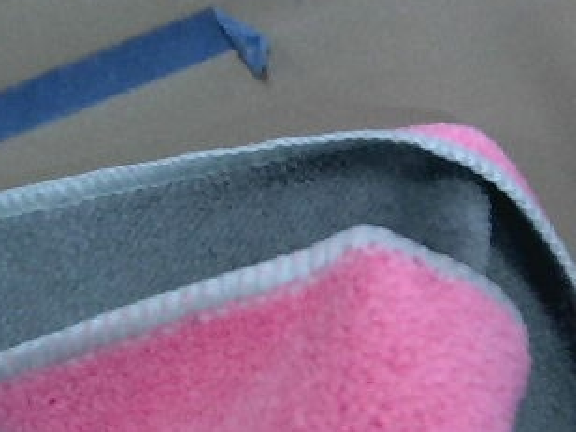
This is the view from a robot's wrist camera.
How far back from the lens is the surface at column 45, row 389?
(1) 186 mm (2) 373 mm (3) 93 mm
(1) 186 mm
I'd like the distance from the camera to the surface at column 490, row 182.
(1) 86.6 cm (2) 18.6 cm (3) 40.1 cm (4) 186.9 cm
(2) 18.6 cm
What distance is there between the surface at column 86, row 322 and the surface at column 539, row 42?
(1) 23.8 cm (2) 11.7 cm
(2) 11.7 cm
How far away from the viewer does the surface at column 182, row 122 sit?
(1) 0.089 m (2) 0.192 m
(2) 0.192 m
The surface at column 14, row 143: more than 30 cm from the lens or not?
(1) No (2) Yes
(1) No
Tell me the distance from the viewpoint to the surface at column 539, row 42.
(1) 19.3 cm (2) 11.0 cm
(1) 19.3 cm
